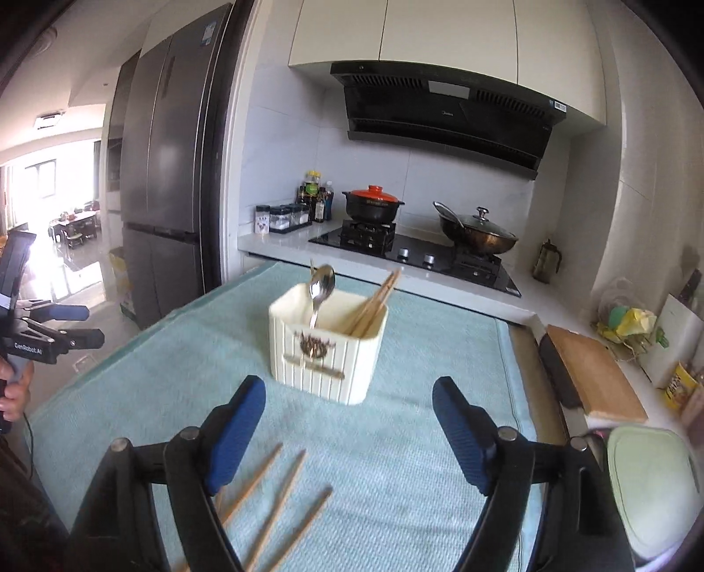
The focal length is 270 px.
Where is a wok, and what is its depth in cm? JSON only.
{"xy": [475, 231], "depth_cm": 80.0}
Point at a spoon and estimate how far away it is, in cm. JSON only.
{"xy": [319, 293], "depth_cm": 44.4}
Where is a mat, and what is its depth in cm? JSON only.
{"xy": [273, 506], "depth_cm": 23.4}
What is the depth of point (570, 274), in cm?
79.4
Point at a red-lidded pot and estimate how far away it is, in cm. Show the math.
Pixel: (372, 205)
Edges: (345, 203), (400, 205)
Apparent span = sqrt((400 - 345)^2 + (205 - 203)^2) = 55 px
Real span: about 21.2 cm
Depth = focal length * real span / apparent span = 270 * 21.2 / 55 = 104.1 cm
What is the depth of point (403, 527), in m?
0.227
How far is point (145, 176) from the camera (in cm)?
92.6
